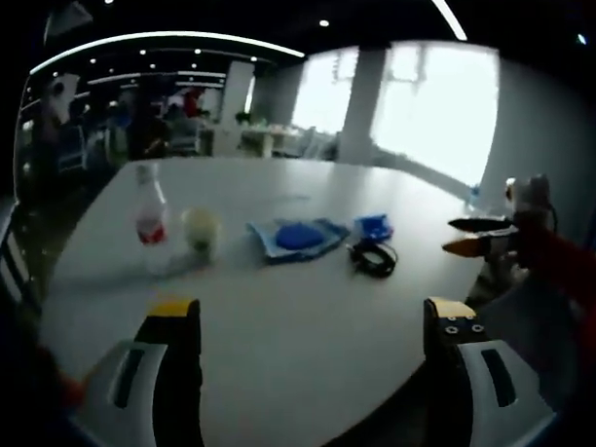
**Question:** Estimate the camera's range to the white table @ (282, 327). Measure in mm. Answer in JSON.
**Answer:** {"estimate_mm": 252}

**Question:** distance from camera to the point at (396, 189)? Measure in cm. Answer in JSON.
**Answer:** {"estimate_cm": 110.8}

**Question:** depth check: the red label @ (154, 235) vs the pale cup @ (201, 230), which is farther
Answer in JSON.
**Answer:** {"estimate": "pale cup"}

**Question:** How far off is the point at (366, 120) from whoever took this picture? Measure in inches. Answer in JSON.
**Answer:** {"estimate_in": 107.5}

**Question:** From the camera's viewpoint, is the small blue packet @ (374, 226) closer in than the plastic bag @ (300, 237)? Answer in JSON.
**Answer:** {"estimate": false}

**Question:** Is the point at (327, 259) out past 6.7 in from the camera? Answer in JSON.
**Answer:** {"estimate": true}

